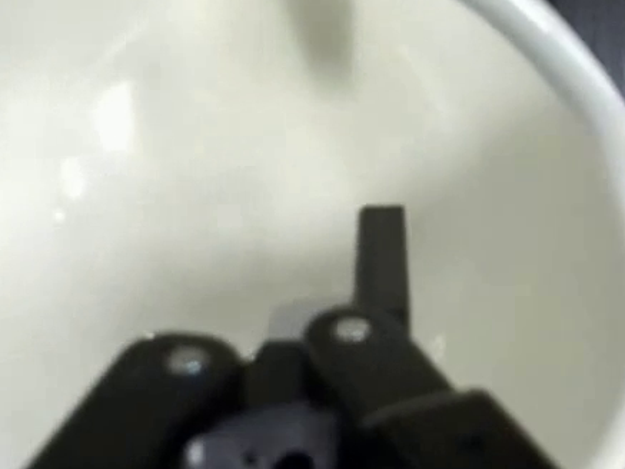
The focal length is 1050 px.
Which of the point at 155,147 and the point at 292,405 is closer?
the point at 292,405

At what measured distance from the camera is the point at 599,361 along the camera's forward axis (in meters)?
0.167

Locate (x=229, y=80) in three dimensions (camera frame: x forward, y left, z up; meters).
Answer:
(0.186, 0.015, 0.027)

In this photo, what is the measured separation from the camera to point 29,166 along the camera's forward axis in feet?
0.597

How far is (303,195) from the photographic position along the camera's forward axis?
0.197 meters

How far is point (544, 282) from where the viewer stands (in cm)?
17.5

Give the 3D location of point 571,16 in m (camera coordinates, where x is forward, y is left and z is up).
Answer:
(0.183, -0.047, 0.039)

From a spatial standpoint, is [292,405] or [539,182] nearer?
[292,405]

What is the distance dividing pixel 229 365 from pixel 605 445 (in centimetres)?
7.8

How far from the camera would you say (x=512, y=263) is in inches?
7.10

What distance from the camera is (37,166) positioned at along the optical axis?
183mm

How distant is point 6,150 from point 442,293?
3.18 inches

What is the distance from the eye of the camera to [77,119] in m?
0.184

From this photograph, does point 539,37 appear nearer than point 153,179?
Yes

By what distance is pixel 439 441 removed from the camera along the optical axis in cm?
9.6

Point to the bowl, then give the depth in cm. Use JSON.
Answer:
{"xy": [163, 176], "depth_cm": 19.7}

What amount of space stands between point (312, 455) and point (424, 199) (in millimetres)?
79
